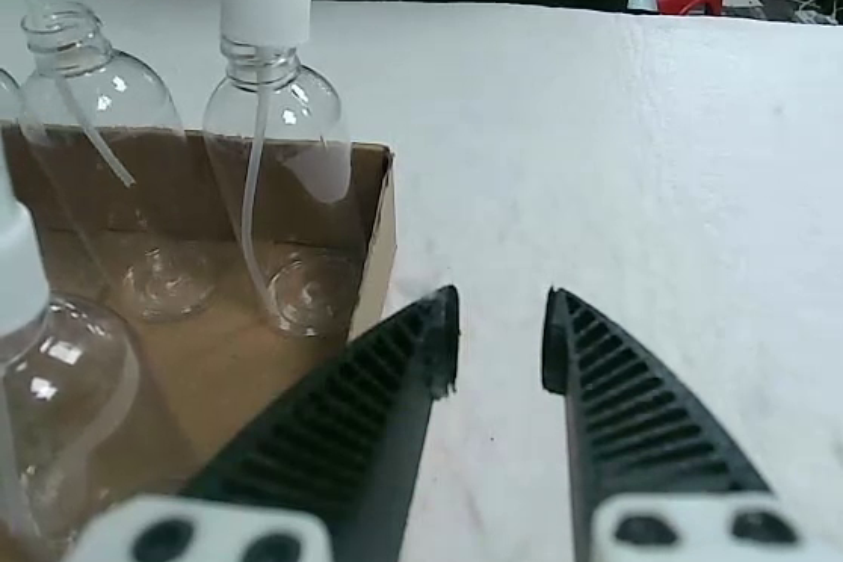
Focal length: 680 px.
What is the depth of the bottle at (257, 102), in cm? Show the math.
True span ≈ 4.3 cm
Edges: (206, 110), (335, 90)
Apparent span = √((335 - 206)² + (110 - 90)²) = 131 px
Depth = focal length × true span / apparent span = 680 × 4.3 / 131 = 22.3 cm
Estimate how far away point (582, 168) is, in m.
0.403
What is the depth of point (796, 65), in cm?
51.0
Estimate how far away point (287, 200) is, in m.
0.254
